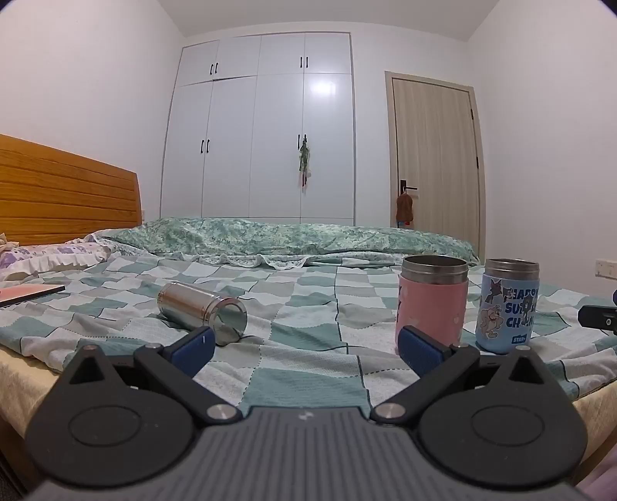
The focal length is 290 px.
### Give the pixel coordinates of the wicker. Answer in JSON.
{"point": null}

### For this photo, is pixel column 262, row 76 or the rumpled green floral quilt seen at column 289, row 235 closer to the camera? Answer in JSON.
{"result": "rumpled green floral quilt seen at column 289, row 235"}

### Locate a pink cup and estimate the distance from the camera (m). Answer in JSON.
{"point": [432, 305], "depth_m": 0.28}

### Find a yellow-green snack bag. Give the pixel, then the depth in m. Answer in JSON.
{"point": null, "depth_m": null}

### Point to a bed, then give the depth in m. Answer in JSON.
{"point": [309, 308], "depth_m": 0.50}

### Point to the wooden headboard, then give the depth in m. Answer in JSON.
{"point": [66, 192], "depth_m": 1.15}

